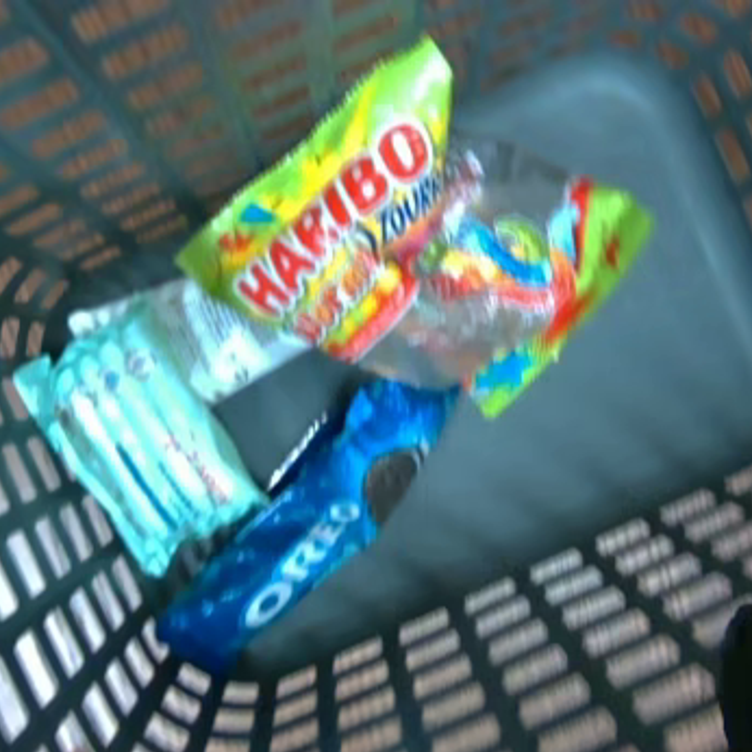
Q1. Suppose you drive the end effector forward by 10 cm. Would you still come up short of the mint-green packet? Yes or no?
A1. yes

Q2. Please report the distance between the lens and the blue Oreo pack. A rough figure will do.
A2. roughly 35 cm

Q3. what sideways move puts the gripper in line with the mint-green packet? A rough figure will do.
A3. left 10 cm

